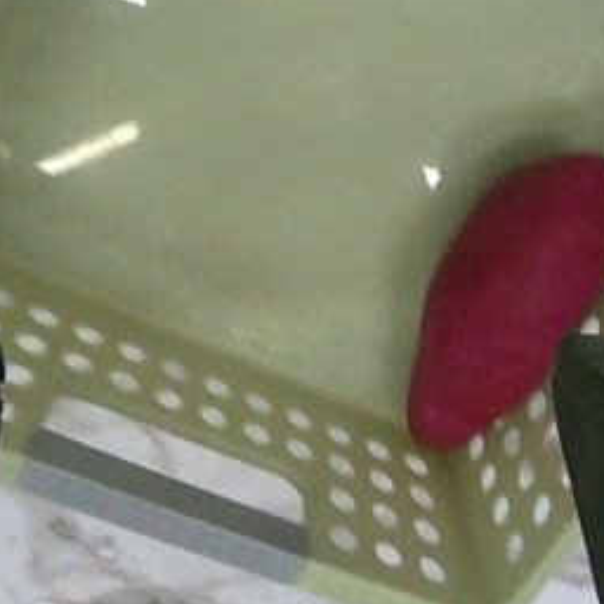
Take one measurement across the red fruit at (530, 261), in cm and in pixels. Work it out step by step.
Real span ≈ 10.6 cm
Opposite edges: (417, 437), (599, 156)
Span in the image = √((599 - 417)² + (437 - 156)²) = 335 px
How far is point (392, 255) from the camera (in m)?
0.307
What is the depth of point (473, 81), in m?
0.285
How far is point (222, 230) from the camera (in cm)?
30.1
